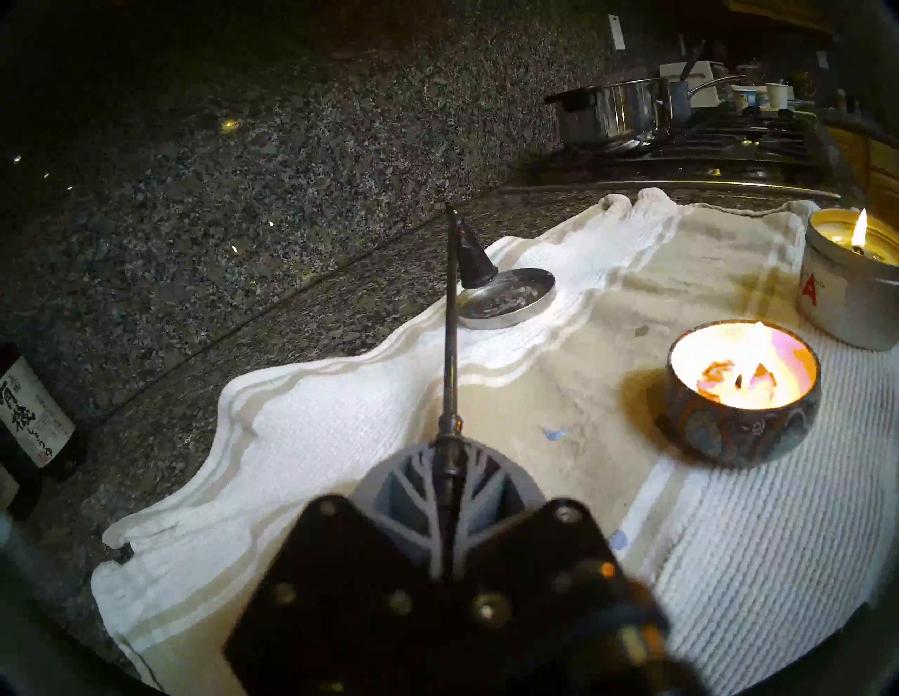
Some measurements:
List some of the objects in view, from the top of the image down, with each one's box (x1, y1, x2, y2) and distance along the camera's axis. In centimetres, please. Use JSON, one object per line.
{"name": "stainless steel pot", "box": [545, 76, 743, 152], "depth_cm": 48.0}
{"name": "striped kitchen towel", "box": [91, 189, 899, 696], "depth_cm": 8.6}
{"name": "round metal lid", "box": [457, 268, 555, 329], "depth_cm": 25.9}

